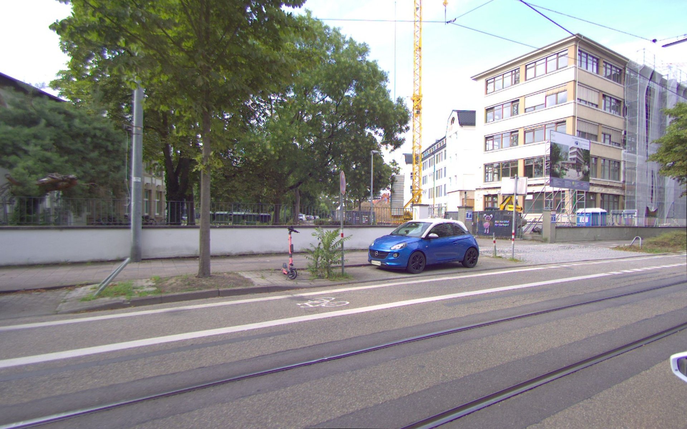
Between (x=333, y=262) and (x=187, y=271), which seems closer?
(x=187, y=271)

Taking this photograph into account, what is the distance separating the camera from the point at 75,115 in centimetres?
1466

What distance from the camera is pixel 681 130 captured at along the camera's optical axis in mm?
22568

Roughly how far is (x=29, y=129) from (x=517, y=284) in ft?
53.9

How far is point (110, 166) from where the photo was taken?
15.0 metres

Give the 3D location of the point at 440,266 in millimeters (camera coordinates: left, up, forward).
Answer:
(-2848, -1429, 10657)

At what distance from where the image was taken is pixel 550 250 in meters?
16.6

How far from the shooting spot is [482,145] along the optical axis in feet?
163

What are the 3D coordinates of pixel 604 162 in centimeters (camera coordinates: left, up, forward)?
(-3273, 661, 4471)

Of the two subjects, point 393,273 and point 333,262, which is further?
point 333,262

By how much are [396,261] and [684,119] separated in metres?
26.7

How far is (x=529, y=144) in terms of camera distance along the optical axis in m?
43.6

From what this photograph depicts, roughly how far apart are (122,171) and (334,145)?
1189cm

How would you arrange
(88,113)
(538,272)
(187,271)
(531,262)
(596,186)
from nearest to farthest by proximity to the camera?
(187,271) → (538,272) → (531,262) → (88,113) → (596,186)

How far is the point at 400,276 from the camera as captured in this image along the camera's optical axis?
9238mm

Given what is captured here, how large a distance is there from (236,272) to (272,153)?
1111 cm

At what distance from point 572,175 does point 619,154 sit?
1177 inches

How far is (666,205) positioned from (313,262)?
59.3m

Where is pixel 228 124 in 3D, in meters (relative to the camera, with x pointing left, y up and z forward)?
(2.71, 2.04, 8.08)

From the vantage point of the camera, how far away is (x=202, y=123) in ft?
24.8

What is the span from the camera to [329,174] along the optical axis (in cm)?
2706

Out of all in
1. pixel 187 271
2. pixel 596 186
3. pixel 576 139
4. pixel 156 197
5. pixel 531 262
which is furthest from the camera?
pixel 596 186
